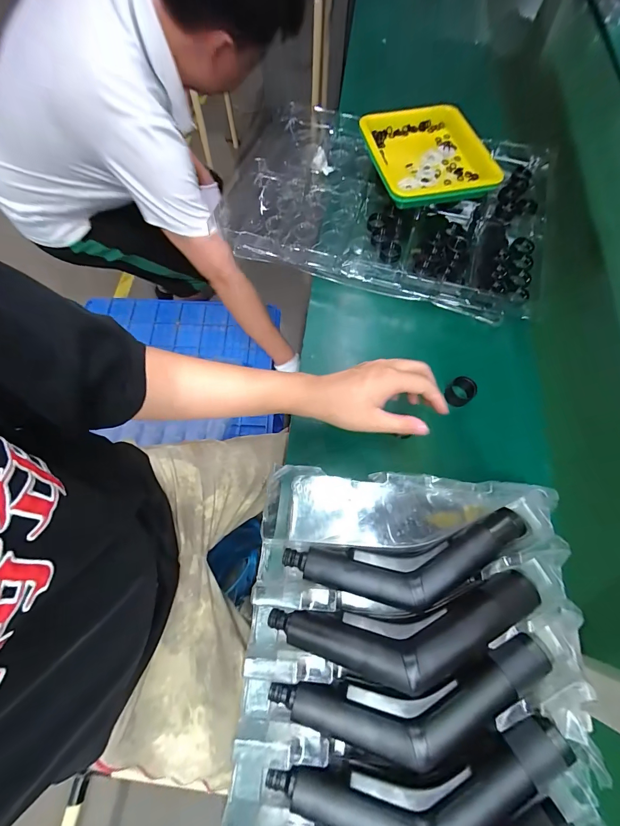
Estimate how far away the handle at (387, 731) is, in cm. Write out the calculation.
Opposite edges: (291, 719), (551, 665)
Real size: about 21.2 cm
Size in pixels = sqrt((551 - 291)^2 + (719 - 665)^2) = 266 px
Focal length: about 330 px
Distance = focal length * real size / size in pixels = 330 * 21.2 / 266 = 26.3 cm
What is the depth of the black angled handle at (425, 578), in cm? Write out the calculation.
Opposite edges: (286, 566), (525, 522)
Real size: about 22.1 cm
Size in pixels = sqrt((525 - 286)^2 + (566 - 522)^2) = 243 px
Distance = focal length * real size / size in pixels = 330 * 22.1 / 243 = 30.0 cm
